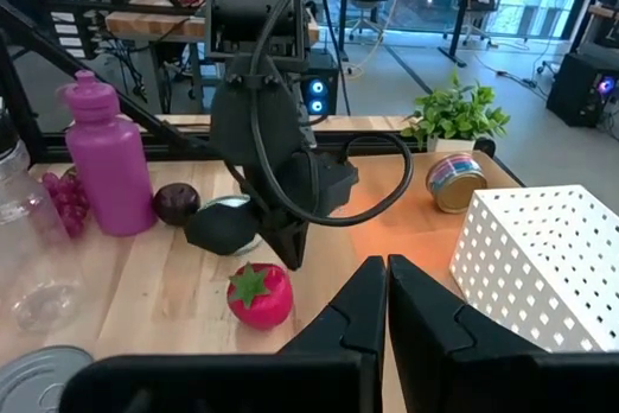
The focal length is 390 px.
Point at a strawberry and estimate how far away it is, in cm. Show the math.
Pixel: (259, 292)
Opposite edges: (227, 296), (292, 296)
Span in pixels = 292 − 227 = 65 px
Actual span ≈ 6.2 cm
Distance = focal length × actual span ÷ span in pixels = 390 × 6.2 ÷ 65 = 37.2 cm
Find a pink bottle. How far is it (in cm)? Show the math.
Pixel: (103, 140)
Opposite edges: (77, 73), (139, 231)
Span in pixels = √((139 − 77)² + (231 − 73)²) = 170 px
Actual span ≈ 19.4 cm
Distance = focal length × actual span ÷ span in pixels = 390 × 19.4 ÷ 170 = 44.5 cm
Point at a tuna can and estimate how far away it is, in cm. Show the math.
Pixel: (454, 176)
Opposite edges: (435, 201), (475, 161)
Span in pixels = √((475 − 435)² + (201 − 161)²) = 57 px
Actual span ≈ 8.3 cm
Distance = focal length × actual span ÷ span in pixels = 390 × 8.3 ÷ 57 = 56.8 cm
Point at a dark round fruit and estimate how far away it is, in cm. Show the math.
Pixel: (177, 197)
Opposite edges: (161, 219), (190, 186)
Span in pixels = √((190 − 161)² + (219 − 186)²) = 44 px
Actual span ≈ 5.5 cm
Distance = focal length × actual span ÷ span in pixels = 390 × 5.5 ÷ 44 = 48.8 cm
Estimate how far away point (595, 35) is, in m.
3.428
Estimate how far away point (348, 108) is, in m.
2.918
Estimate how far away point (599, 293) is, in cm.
43.4
